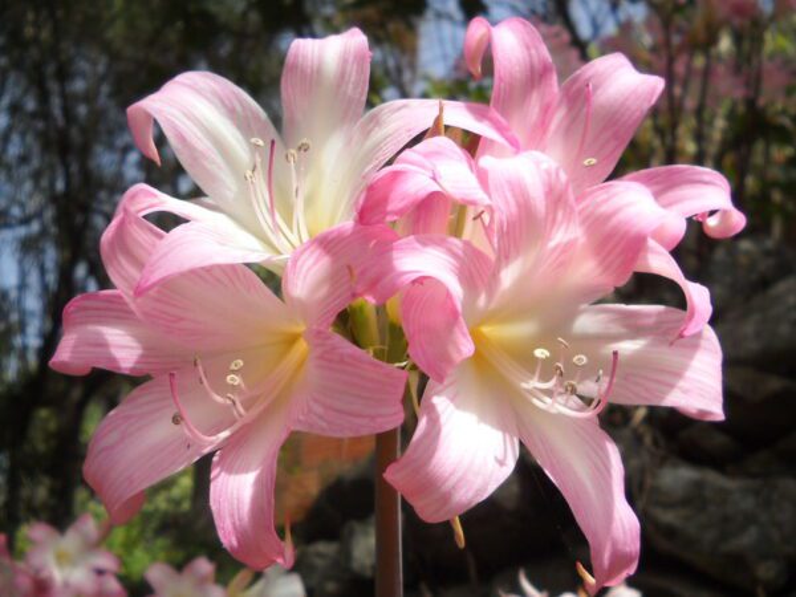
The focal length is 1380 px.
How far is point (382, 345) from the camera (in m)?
0.381
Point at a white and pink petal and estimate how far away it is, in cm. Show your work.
Location: (587, 486)
Opposite edges: (528, 402), (630, 573)
Size in pixels = √((630 − 528)² + (573 − 402)²) = 199 px
True size ≈ 5.2 cm
Distance from the camera = focal length × true size ÷ size in pixels = 1380 × 5.2 ÷ 199 = 36.1 cm
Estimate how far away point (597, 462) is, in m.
0.363
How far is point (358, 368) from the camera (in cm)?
34.1
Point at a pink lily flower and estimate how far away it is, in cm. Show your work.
Location: (539, 352)
Opposite edges: (531, 153), (595, 591)
Size in pixels = √((595 − 531)² + (591 − 153)²) = 443 px
True size ≈ 11.6 cm
Distance from the camera = focal length × true size ÷ size in pixels = 1380 × 11.6 ÷ 443 = 36.1 cm
